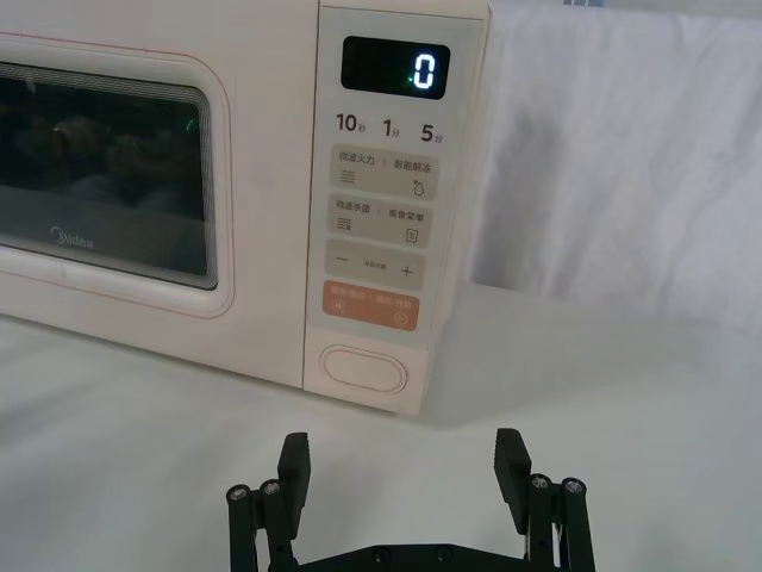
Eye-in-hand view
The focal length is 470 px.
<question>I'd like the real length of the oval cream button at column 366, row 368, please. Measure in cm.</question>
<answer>5.7</answer>
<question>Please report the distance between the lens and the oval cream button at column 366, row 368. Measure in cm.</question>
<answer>30.3</answer>
